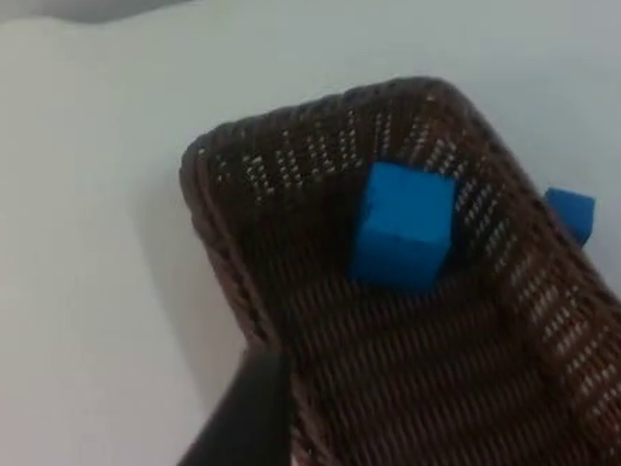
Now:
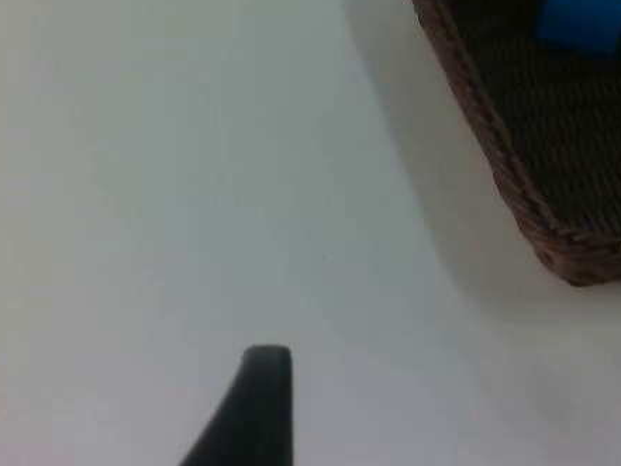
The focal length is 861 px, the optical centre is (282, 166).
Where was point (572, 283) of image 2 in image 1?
out of view
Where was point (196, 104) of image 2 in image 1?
out of view
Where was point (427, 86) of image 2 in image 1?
[239, 340]
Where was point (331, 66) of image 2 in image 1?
[130, 323]
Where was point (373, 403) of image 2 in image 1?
out of view
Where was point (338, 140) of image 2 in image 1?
[144, 430]
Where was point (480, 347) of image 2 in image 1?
out of view
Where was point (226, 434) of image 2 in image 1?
on the gripper
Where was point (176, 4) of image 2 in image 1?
out of view
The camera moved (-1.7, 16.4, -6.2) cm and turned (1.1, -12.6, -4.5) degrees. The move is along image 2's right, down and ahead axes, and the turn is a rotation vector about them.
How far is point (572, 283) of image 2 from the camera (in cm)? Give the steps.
In image 1: out of view, so can't triangulate
Depth ≈ 44.9 cm
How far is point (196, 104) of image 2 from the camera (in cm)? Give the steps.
In image 1: out of view, so can't triangulate
Depth ≈ 55.3 cm
